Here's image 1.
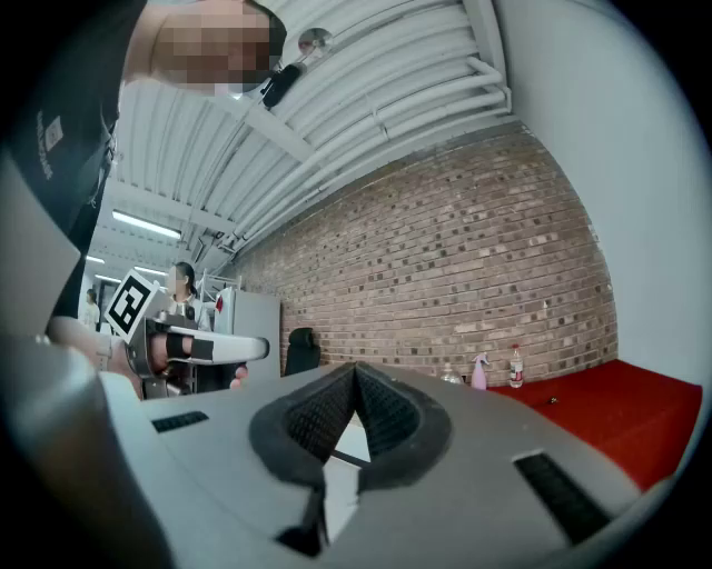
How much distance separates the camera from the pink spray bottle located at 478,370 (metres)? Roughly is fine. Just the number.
0.71
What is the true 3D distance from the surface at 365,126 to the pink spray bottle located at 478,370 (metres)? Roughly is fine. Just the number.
1.74
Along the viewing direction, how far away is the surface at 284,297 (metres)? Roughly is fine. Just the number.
1.80
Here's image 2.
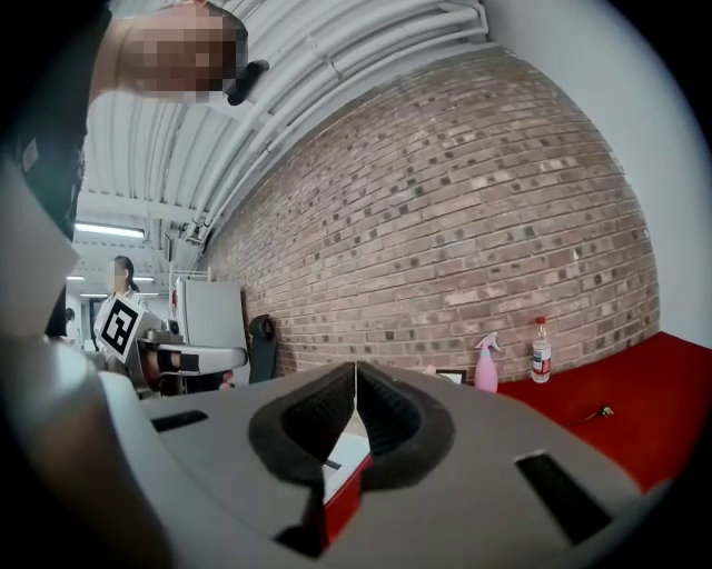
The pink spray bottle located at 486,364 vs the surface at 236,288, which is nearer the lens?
pink spray bottle located at 486,364
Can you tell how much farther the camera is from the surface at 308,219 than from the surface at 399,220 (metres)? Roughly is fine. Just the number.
0.30
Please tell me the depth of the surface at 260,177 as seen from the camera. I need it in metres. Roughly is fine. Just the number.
1.43
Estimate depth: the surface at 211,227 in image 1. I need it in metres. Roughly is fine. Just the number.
2.26
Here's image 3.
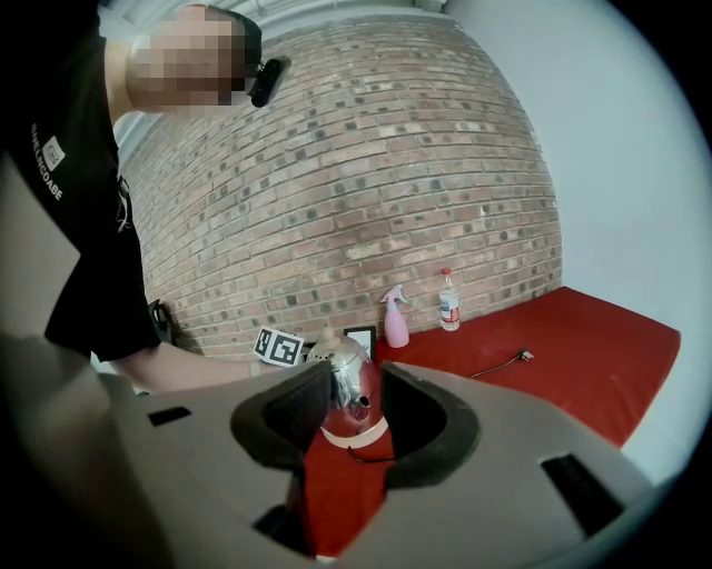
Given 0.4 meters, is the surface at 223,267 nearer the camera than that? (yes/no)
no
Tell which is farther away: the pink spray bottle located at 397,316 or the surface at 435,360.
pink spray bottle located at 397,316
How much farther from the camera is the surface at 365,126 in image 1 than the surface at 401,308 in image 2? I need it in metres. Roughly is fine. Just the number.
0.31
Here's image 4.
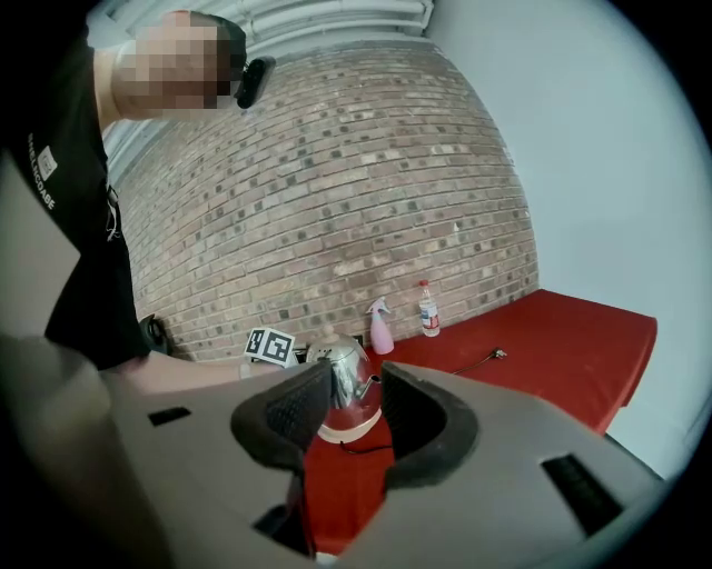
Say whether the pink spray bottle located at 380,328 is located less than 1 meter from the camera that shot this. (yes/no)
yes
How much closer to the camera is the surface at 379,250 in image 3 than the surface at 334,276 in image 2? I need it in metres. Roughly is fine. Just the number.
0.30
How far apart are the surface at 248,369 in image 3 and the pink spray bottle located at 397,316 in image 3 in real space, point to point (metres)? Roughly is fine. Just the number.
0.45
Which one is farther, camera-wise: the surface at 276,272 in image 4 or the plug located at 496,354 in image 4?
surface at 276,272 in image 4
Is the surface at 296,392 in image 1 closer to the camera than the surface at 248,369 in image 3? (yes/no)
yes
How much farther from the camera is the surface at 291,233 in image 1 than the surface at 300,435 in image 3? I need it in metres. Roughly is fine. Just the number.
1.88
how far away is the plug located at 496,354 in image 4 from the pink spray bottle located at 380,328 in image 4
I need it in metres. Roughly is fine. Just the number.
0.39
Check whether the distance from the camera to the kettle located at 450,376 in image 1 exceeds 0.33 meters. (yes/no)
yes
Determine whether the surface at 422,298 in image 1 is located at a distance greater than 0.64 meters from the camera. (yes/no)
yes
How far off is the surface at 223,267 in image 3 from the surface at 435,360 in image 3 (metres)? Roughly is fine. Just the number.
0.88
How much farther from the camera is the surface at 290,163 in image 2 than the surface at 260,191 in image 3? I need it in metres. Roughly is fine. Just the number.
0.60
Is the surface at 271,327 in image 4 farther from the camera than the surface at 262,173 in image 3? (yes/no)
yes
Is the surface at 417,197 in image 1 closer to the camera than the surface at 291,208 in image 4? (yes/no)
no
